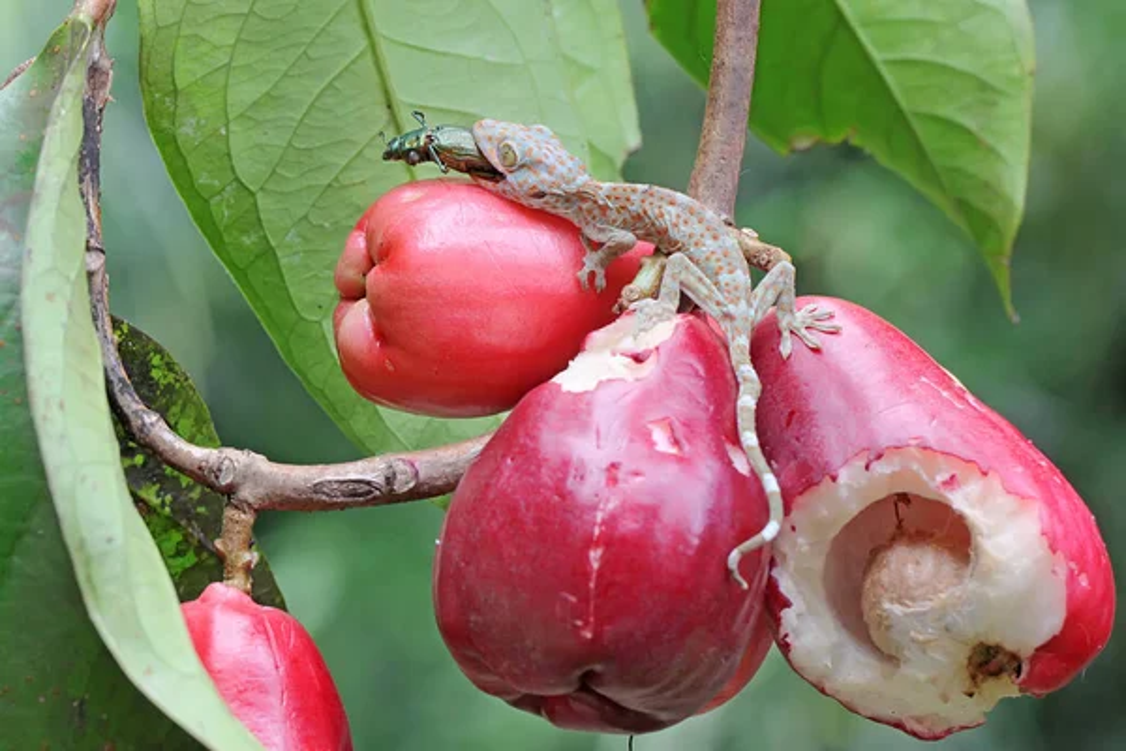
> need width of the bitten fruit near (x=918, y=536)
5 centimetres.
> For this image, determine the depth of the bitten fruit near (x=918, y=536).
31 centimetres.
